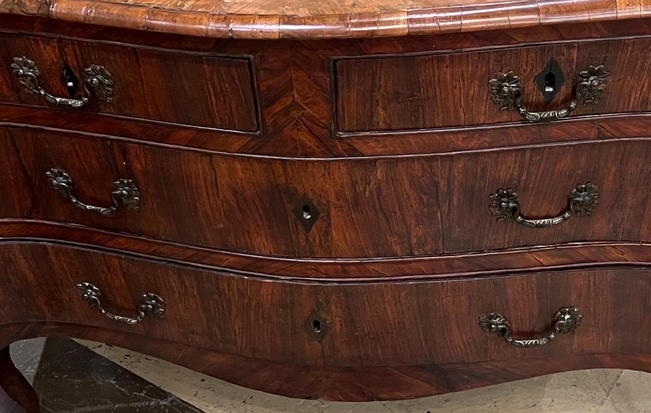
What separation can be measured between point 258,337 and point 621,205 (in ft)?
1.79

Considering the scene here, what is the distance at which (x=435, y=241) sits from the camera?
3.88 ft

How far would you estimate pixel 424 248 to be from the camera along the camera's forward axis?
1.19 meters

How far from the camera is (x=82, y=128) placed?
115 cm

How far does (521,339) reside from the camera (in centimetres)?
129

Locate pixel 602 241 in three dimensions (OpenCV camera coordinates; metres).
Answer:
(0.36, 0.05, 1.18)

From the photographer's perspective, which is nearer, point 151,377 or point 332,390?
point 332,390

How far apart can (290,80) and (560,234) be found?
0.42 m

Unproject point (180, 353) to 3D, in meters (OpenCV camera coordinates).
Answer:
(-0.23, 0.23, 1.42)

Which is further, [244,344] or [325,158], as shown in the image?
[244,344]

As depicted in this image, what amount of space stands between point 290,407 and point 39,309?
55 cm

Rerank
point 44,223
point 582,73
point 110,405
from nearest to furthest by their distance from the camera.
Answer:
point 582,73, point 44,223, point 110,405

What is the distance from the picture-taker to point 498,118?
3.43ft

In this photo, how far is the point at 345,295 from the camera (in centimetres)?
125

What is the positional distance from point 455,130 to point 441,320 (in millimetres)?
330

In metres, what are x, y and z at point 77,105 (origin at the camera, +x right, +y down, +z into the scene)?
(-0.30, -0.12, 1.11)

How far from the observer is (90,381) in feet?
5.94

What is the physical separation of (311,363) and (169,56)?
1.77ft

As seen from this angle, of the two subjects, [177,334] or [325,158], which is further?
[177,334]

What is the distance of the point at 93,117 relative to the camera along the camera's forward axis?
1.14 m

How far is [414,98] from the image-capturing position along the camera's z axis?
1031 mm

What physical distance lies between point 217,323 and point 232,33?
0.53 m

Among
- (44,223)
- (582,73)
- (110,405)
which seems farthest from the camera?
(110,405)
